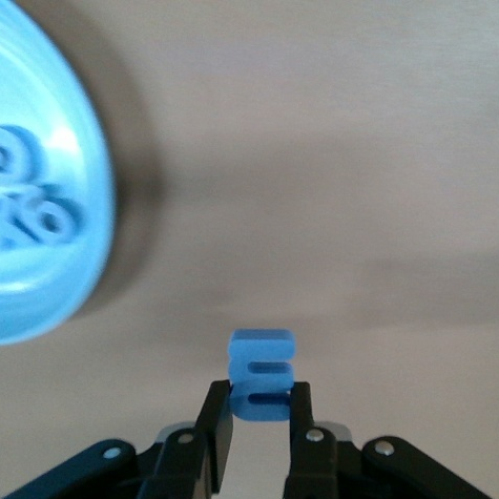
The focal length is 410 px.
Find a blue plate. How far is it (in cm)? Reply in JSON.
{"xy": [30, 188], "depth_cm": 22.0}
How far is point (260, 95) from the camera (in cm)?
19.7
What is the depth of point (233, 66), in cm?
19.4
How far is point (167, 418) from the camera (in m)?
0.268
